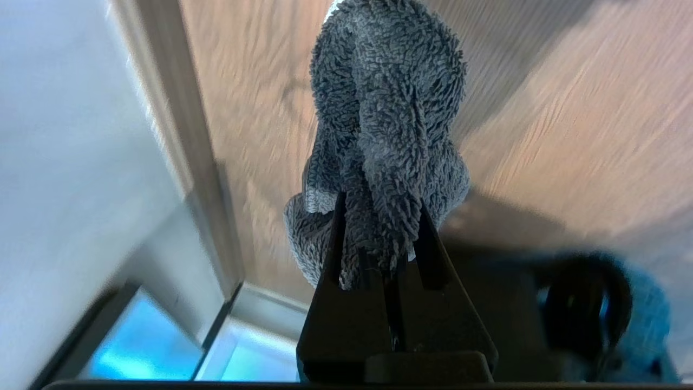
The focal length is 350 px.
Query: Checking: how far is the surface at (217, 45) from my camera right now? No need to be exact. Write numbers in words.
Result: fifteen inches
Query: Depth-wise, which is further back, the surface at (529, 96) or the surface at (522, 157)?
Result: the surface at (522, 157)
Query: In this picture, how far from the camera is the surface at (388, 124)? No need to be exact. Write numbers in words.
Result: four inches
